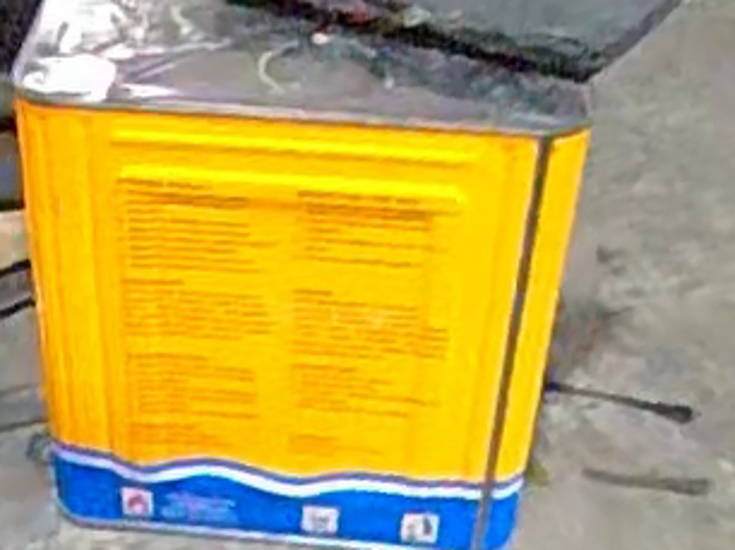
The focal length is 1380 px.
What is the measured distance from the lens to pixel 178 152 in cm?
54.2

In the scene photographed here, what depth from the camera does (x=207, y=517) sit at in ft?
2.26

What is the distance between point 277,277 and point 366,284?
0.04m

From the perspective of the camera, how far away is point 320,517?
0.69 m

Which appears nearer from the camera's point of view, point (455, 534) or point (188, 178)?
point (188, 178)

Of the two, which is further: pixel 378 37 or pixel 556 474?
pixel 556 474

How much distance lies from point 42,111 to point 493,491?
0.929ft

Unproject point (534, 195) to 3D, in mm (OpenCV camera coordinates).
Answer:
(65, -31, 550)

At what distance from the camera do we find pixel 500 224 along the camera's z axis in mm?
555

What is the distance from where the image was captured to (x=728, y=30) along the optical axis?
1048 millimetres

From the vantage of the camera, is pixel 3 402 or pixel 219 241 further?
pixel 3 402

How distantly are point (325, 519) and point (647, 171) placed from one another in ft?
1.20

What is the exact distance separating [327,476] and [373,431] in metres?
0.04

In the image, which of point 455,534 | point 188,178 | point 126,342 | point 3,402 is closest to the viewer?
point 188,178

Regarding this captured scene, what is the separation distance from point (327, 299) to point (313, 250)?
2.6 centimetres

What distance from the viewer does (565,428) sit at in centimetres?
77.8

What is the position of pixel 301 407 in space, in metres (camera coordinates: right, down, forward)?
(-0.030, 0.059, 0.633)

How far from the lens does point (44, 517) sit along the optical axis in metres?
0.71

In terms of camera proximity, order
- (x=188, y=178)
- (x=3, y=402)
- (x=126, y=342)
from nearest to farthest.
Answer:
(x=188, y=178), (x=126, y=342), (x=3, y=402)

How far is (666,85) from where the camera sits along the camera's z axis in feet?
3.25

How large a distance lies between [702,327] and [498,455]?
0.781 ft

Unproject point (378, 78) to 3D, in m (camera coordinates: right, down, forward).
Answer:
(0.004, -0.081, 0.566)

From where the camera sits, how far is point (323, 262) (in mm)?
573
